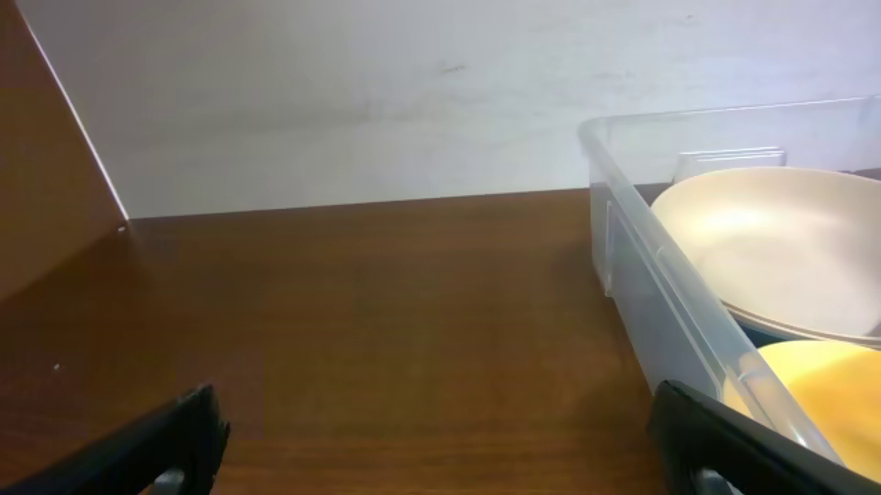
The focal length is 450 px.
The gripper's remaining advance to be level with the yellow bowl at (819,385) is 4in.
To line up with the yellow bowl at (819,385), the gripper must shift right.
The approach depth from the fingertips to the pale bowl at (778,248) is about 11in.
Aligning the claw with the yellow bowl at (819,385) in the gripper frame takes 8in right and 4in down.
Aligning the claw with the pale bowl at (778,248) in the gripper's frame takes 11in right and 4in down.
